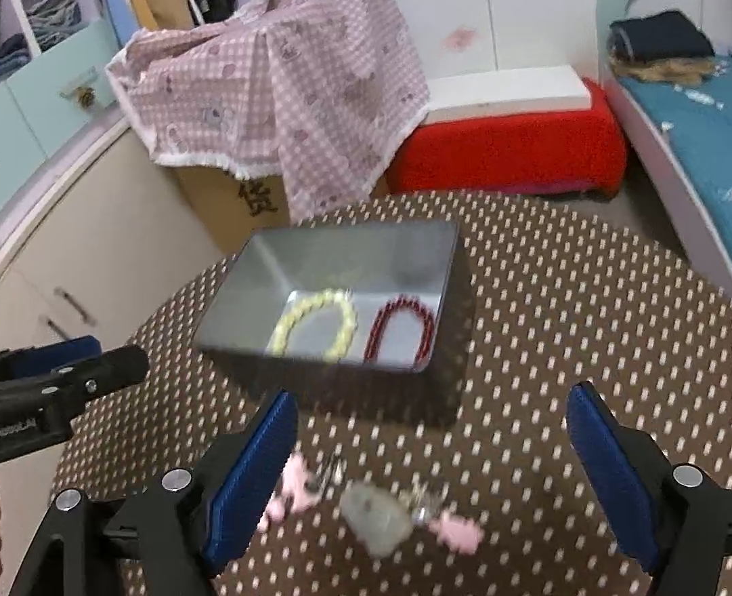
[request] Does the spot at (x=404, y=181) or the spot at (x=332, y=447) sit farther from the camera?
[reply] I'd go with the spot at (x=404, y=181).
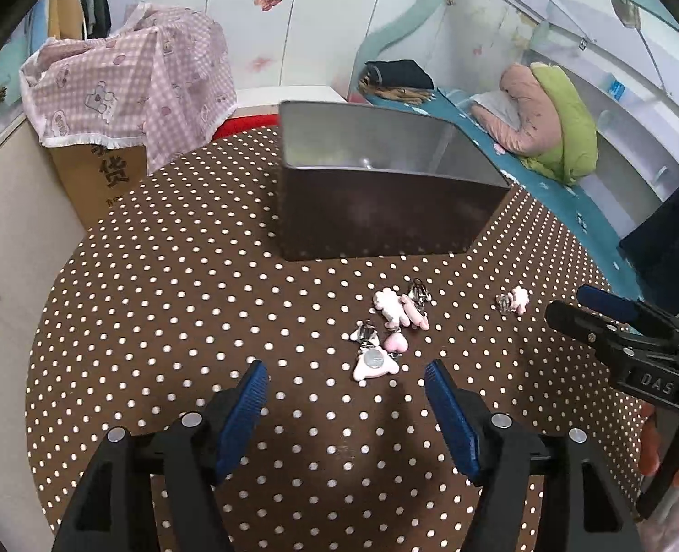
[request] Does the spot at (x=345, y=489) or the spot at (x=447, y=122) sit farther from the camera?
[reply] I'd go with the spot at (x=447, y=122).
